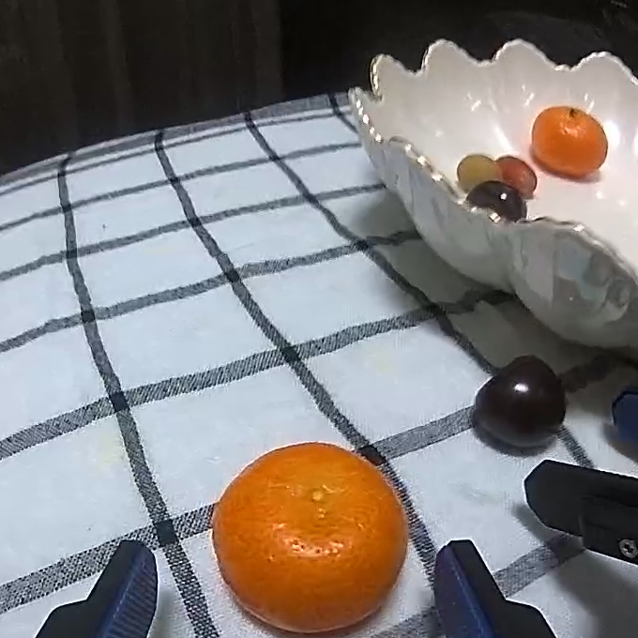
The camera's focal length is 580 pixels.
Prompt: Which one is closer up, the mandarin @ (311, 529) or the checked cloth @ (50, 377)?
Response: The mandarin

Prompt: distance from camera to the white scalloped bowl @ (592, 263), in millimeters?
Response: 133 millimeters

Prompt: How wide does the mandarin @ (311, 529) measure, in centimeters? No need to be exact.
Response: 4 centimeters

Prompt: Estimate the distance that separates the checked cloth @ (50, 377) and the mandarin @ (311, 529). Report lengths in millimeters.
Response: 123 millimeters

